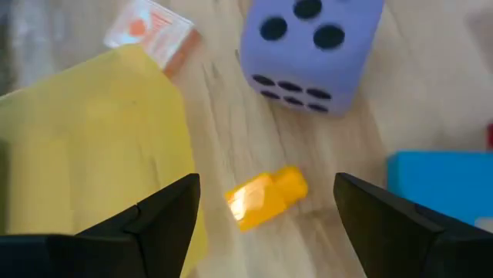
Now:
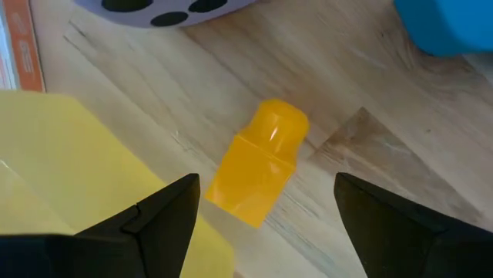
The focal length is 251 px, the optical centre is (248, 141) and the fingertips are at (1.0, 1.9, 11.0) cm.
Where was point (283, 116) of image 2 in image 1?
[295, 176]
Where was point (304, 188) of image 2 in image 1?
[280, 233]
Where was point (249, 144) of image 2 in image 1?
[269, 181]
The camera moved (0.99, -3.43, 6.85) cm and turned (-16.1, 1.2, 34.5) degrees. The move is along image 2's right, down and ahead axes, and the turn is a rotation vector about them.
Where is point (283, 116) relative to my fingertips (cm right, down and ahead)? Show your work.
In image 1: (295, 176)
Lens distortion: small
With the camera's turn undone = (295, 176) rotated by (16.1, -1.2, -34.5) degrees = (281, 77)
Parallax in y = 77 - 116 = -39 px
Pixels from centre = 77 - 141 = -64 px
Depth = (focal length * move down - pixels from centre * move ahead) / parallax = (251 * (-3.43) - (-64) * 6.85) / (-39) = (-860.93 - (-438.4)) / (-39) = -422.53 / (-39) = 10.8 cm
Right of the camera = (x - centre x) * depth / focal length = (283 - 248) * 10.8 / 251 = 1.5 cm
Down from the camera = (y - centre y) * depth / focal length = (116 - 141) * 10.8 / 251 = -1.1 cm
Offset = (right, down, depth) - fingertips = (1.5, -1.1, 10.8) - (1.0, 1.9, 11.0) = (0.5, -3.0, -0.2) cm
Would the fingertips close on that exact spot? no
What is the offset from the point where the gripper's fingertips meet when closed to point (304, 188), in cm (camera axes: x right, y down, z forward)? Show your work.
In image 1: (280, 233)
Lens distortion: small
With the camera's turn undone = (280, 233) rotated by (16.1, -1.2, -34.5) degrees = (298, 132)
Parallax in y = 132 - 188 = -56 px
Pixels from centre = 132 - 141 = -9 px
Depth = (focal length * move down - pixels from centre * move ahead) / parallax = (251 * (-3.43) - (-9) * 6.85) / (-56) = (-860.93 - (-61.65)) / (-56) = -799.28 / (-56) = 14.3 cm
Right of the camera = (x - centre x) * depth / focal length = (304 - 248) * 14.3 / 251 = 3.2 cm
Down from the camera = (y - centre y) * depth / focal length = (188 - 141) * 14.3 / 251 = 2.7 cm
Offset = (right, down, depth) - fingertips = (3.2, 2.7, 14.3) - (1.0, 1.9, 11.0) = (2.2, 0.8, 3.3) cm
Would the fingertips close on that exact spot? no
